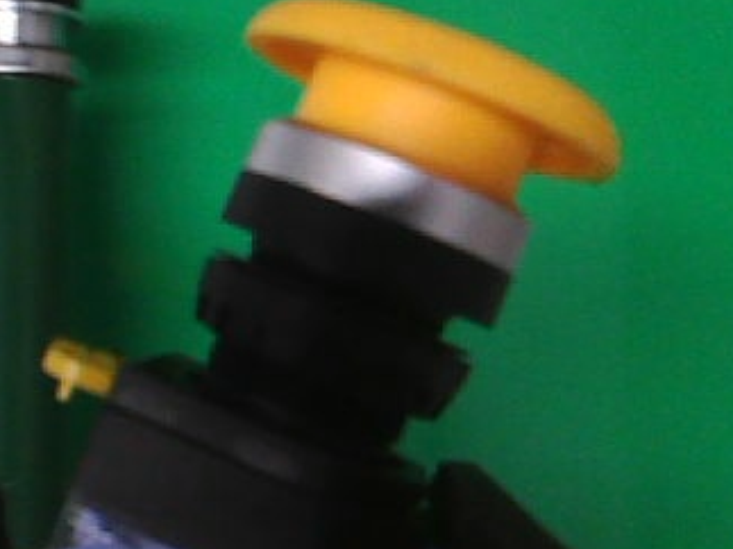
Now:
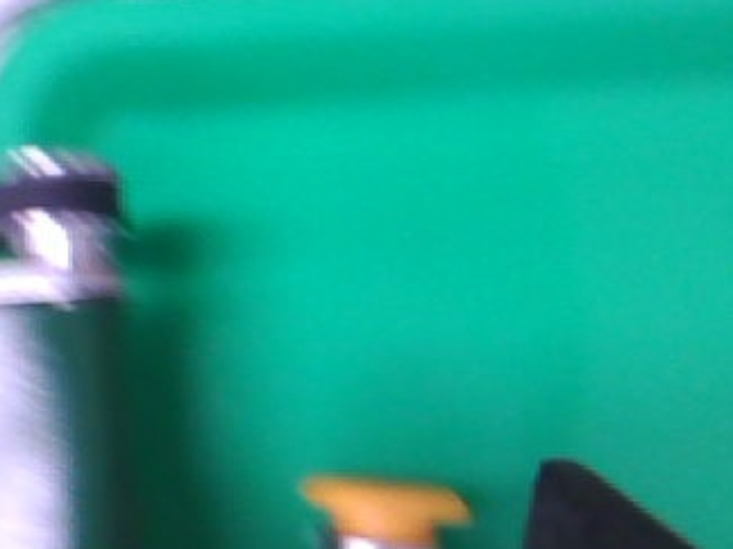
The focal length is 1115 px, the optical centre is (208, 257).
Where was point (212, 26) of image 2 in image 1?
out of view
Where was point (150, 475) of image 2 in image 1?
[77, 277]
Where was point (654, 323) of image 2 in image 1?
hidden
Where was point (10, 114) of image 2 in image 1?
out of view
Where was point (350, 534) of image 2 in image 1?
hidden
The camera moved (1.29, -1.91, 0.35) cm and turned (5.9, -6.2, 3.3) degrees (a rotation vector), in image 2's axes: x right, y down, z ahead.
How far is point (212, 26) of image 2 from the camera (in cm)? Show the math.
Match in image 1: out of view, so can't triangulate
Depth by eye ≈ 27.2 cm
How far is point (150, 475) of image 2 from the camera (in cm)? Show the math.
Match in image 1: (77, 277)
Lens distortion: small
Without the rotation = (77, 277) rotated by (-5.9, 6.2, -3.3) degrees = (202, 396)
Shift in y = 396 - 475 = -79 px
Pixels from centre = 396 - 257 = 139 px
Depth = (focal length · move down - pixels from centre · move ahead) / shift = (1115 · (-1.91) - 139 · 0.35) / (-79) = (-2129.65 - 48.65) / (-79) = -2178.3 / (-79) = 27.6 cm
